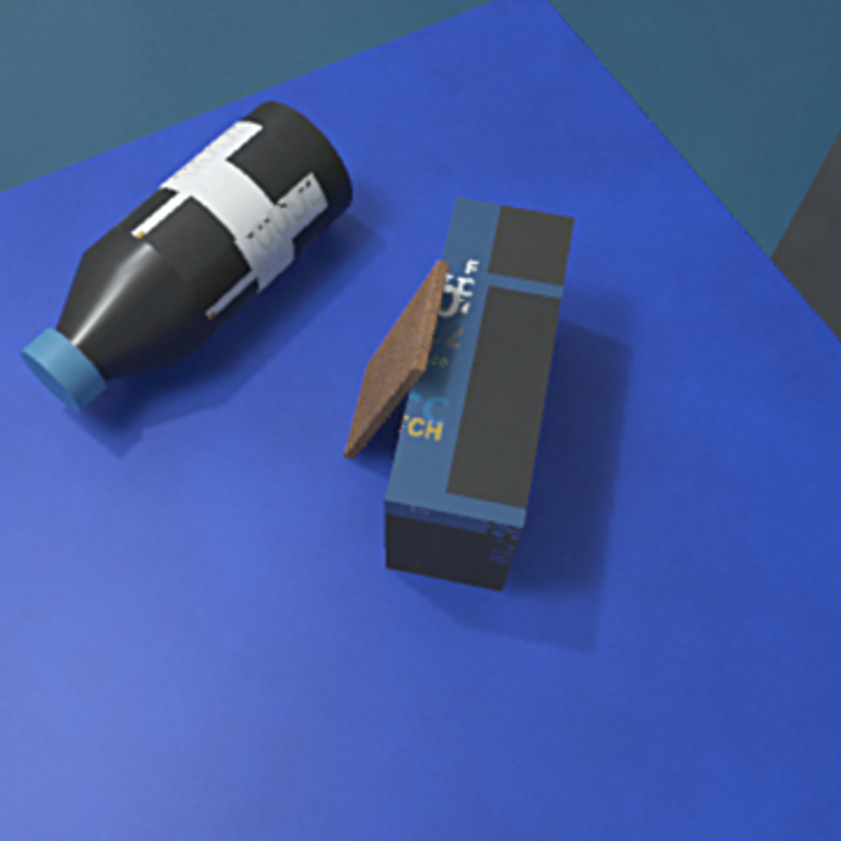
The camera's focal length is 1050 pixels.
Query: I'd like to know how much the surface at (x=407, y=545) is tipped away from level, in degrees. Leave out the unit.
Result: 90
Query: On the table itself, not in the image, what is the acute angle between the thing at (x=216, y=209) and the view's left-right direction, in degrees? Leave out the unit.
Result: 51
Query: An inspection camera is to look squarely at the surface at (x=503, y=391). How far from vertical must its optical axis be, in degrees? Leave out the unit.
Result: 0
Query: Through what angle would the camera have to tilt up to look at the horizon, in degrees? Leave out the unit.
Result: 63
